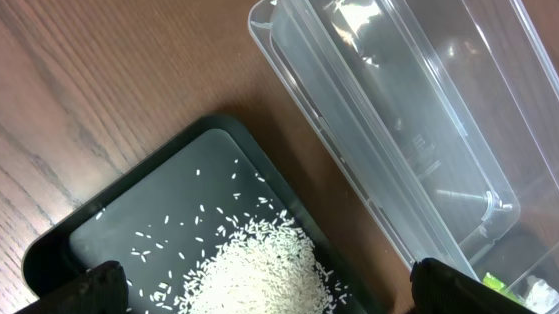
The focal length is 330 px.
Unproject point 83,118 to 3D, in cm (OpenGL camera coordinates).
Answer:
(-16.0, 3.1, -25.8)

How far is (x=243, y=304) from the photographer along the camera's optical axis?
0.962 feet

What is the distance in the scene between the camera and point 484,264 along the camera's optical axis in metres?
0.351

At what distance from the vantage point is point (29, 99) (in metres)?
0.248

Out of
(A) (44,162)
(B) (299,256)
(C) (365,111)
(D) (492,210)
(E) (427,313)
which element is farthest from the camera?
(D) (492,210)

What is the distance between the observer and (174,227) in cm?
27.7

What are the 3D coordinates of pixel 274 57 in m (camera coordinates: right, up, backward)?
(-0.005, 0.089, -0.292)

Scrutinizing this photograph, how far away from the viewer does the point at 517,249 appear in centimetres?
36.3

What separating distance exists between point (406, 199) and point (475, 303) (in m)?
0.171

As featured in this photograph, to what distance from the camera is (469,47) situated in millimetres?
345

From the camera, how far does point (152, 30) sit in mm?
268

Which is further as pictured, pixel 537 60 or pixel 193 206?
pixel 537 60

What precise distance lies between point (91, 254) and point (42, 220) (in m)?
0.047

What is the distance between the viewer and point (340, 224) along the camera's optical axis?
313 millimetres

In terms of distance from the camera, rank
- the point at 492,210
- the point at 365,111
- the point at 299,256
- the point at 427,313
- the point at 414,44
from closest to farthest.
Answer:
the point at 427,313, the point at 365,111, the point at 299,256, the point at 414,44, the point at 492,210

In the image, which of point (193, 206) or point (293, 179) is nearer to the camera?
point (193, 206)

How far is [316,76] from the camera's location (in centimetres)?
26.1

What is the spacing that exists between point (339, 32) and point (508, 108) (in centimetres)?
21.0

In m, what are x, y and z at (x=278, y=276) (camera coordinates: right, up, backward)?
(-0.001, -0.111, -0.300)

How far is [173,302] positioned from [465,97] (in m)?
0.350

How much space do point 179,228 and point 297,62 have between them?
17.8 cm

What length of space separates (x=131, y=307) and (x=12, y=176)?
0.144 metres
